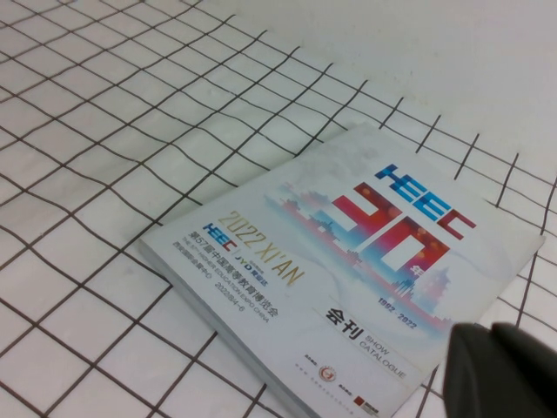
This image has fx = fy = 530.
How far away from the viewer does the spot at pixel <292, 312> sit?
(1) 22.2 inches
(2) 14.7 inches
(2)
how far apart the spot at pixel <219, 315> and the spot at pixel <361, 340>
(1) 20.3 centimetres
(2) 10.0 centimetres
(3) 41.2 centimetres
(2)
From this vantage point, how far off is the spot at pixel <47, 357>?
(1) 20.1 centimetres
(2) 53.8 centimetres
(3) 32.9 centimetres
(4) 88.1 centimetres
(3)
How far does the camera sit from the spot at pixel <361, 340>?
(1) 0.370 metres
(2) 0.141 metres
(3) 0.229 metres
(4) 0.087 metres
(1)
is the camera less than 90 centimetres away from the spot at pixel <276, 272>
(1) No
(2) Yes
(2)
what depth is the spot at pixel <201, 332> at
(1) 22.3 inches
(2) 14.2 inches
(2)
